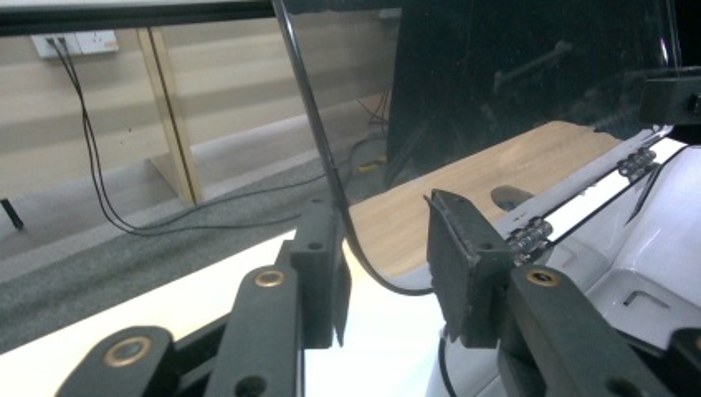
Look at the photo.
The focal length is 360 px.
Q1. Find the distance between the lid at pixel (498, 85) and the camera. Measure in centimetres.
A1. 16.2 cm

Q2. Tell me the distance between the camera and pixel (476, 275). Measure in centimetres.
A2. 7.3 cm

Q3. Measure how far the lid at pixel (498, 85) and pixel (493, 119) are from each other. Measure in centimetres.
A3. 1.6 cm

Q4. Pixel (323, 134) is how far from the camera in centimetres?
A4. 10.5 cm

Q5. checking depth order, pixel (45, 325) or pixel (620, 243) nearer the camera?
A5. pixel (620, 243)

Q6. From this vantage point, how far off is pixel (452, 219) in centimetres?
A6. 8.8 cm

Q7. camera to pixel (386, 129) distance pls
Measure in centimetres.
A7. 12.4 cm

Q8. What's the distance to pixel (493, 119) from the camera position in centimetres?
A8. 16.2 cm

